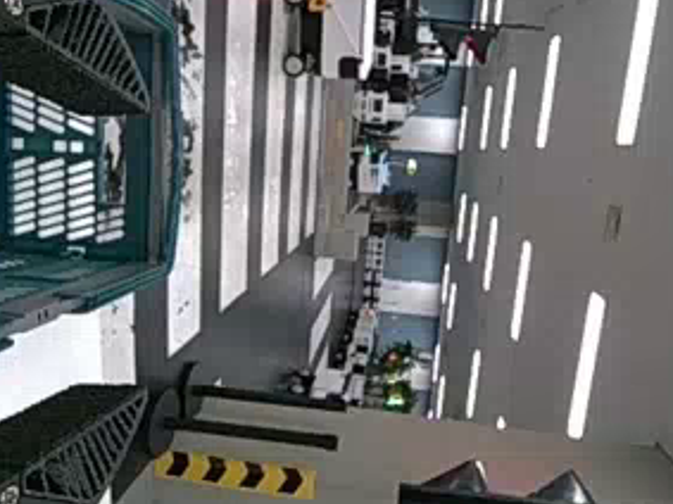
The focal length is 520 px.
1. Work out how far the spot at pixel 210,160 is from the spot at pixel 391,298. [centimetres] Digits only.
1078.2
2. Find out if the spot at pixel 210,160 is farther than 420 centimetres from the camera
no
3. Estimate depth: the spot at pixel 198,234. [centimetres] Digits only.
281.8
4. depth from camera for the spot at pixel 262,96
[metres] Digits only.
3.756
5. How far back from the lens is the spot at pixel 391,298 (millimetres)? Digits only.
13307
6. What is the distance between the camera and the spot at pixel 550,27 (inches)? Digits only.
242.3
